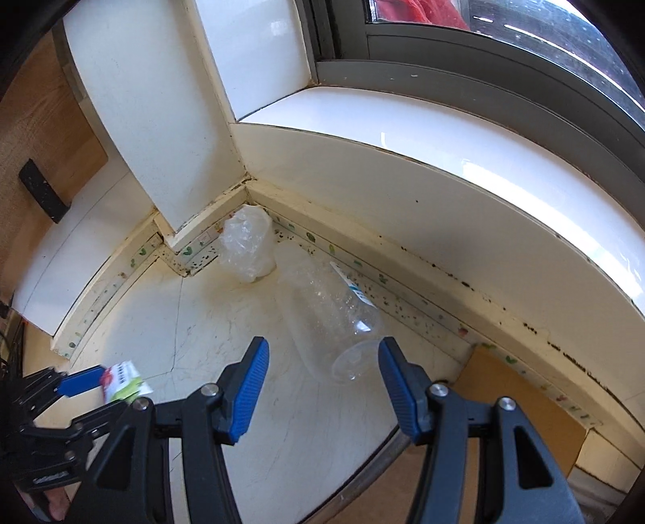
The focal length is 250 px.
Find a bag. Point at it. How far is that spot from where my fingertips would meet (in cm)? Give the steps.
Where the fingertips would meet: pixel (325, 345), depth ~ 12.9 cm
Bag: pixel (247, 248), depth ~ 18.4 cm
Ahead = object depth - fingertip depth = 18.4 - 12.9 = 5.5 cm
Right of the fingertips ~ -6.0 cm
Down from the fingertips ~ -5.8 cm
Straight-line distance = sqrt(ahead**2 + right**2 + down**2) = sqrt(5.5**2 + (-6.0)**2 + (-5.8)**2) = 10.0 cm
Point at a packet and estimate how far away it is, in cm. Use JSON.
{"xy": [125, 381], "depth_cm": 18.1}
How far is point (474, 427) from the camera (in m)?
0.06
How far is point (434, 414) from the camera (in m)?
0.07
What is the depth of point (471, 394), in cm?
13.6
